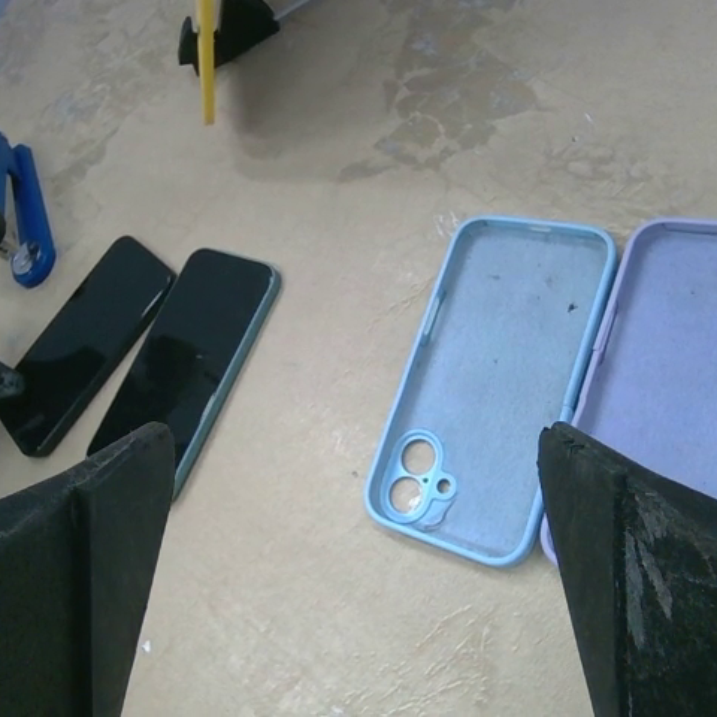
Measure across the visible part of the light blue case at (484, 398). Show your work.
Real span ≈ 15.3 cm
Opposite edges: (439, 546), (539, 221)
Apparent span = √((539 - 439)² + (546 - 221)²) = 340 px
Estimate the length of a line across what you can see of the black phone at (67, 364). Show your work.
Real span ≈ 14.7 cm
Opposite edges: (12, 437), (152, 255)
Apparent span = √((152 - 12)² + (437 - 255)²) = 230 px
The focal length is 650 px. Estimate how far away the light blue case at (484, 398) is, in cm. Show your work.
Distance from the camera = focal length · real span / apparent span = 650 · 15.3 / 340 = 29.2 cm
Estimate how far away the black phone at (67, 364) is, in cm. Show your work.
Distance from the camera = focal length · real span / apparent span = 650 · 14.7 / 230 = 41.5 cm
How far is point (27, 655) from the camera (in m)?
0.084
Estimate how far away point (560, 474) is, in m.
0.134
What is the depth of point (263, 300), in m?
0.356
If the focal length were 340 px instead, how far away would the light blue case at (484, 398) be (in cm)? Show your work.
Distance from the camera = focal length · real span / apparent span = 340 · 15.3 / 340 = 15.3 cm
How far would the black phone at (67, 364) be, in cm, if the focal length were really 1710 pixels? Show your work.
Distance from the camera = focal length · real span / apparent span = 1710 · 14.7 / 230 = 109.3 cm
